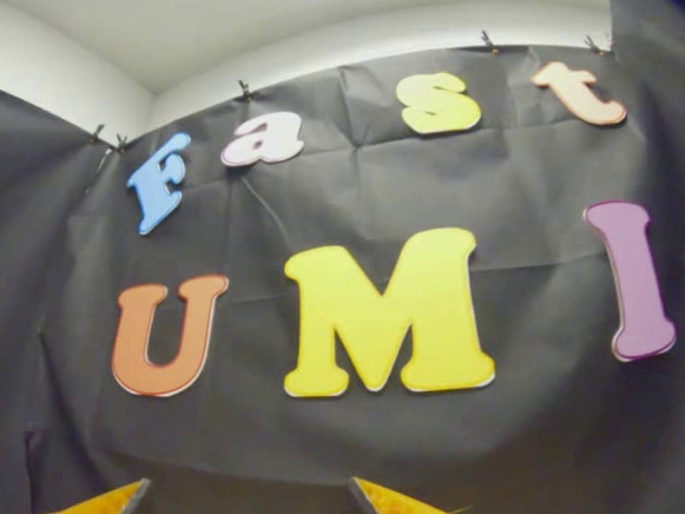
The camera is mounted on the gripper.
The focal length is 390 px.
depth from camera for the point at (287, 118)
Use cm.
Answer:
101.6 centimeters
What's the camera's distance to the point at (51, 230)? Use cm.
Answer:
98.7 centimeters
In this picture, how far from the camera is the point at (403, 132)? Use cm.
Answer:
85.8 centimeters
